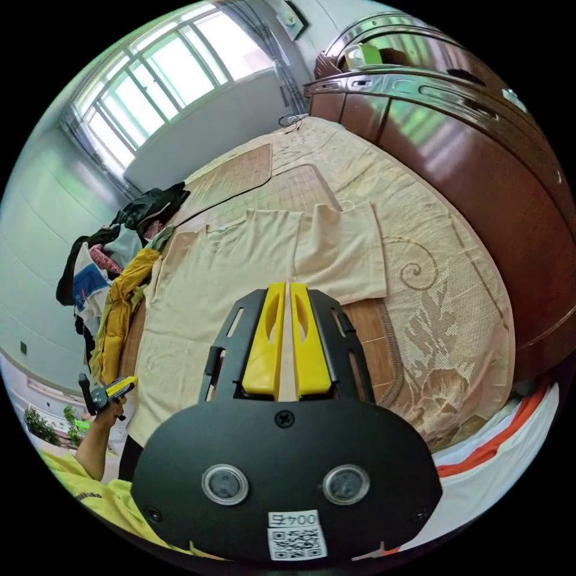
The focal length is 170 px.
In this picture, how far from the camera is the surface at <275, 175>? Use a full sentence.
The camera's distance to the surface at <275, 175> comes out to 56.0 centimeters.
What's the camera depth reading for the surface at <204, 171>? Use a full sentence.
The surface at <204, 171> has a depth from the camera of 99.0 centimeters.
Compute the depth of the surface at <375, 245> in camera coordinates. Use a full sentence.
The depth at the surface at <375, 245> is 28.1 centimeters.
Is the surface at <382, 335> nearer the camera than the surface at <190, 313>, or is it the reverse? Use a full sentence.
Comparing the surface at <382, 335> and the surface at <190, 313>, the smaller distance from the camera belongs to the surface at <382, 335>.
